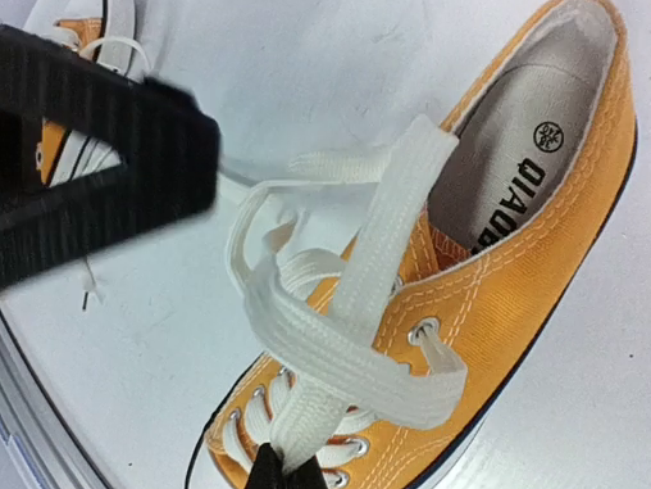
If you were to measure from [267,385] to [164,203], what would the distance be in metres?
0.095

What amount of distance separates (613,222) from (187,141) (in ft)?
0.508

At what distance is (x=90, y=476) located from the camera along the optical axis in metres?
0.252

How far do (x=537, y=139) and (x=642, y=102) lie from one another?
5.7cm

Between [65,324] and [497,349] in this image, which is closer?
[497,349]

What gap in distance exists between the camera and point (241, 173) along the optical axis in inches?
8.90

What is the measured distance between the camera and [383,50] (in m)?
0.198

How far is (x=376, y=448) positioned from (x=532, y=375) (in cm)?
6.7

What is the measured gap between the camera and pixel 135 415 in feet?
0.799

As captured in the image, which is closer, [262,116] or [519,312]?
[519,312]

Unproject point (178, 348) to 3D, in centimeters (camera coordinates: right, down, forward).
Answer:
(-8.1, 5.8, 23.2)

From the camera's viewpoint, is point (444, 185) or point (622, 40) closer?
point (622, 40)

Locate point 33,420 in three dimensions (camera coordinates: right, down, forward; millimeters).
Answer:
(-231, 145, 282)

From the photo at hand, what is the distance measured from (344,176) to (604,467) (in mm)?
166

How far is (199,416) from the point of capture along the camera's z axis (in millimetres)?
221

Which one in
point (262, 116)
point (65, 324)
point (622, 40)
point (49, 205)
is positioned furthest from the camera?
point (65, 324)

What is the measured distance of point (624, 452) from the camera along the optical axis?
0.431 feet

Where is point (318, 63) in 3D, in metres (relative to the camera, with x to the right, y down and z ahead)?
(-0.003, -0.092, 0.213)

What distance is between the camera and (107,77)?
58 mm

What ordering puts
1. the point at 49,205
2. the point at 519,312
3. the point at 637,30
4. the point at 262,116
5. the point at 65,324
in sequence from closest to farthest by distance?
1. the point at 49,205
2. the point at 519,312
3. the point at 637,30
4. the point at 262,116
5. the point at 65,324

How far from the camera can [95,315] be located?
27.1 cm

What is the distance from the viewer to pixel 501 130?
0.490 feet

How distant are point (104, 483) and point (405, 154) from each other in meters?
0.297
